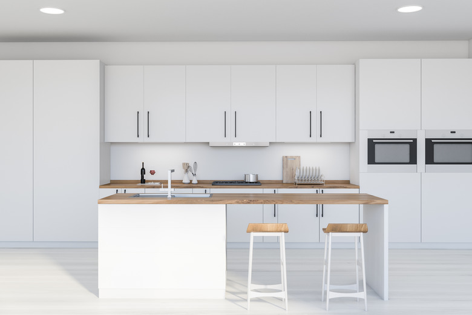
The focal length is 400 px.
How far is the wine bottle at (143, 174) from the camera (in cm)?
567.8
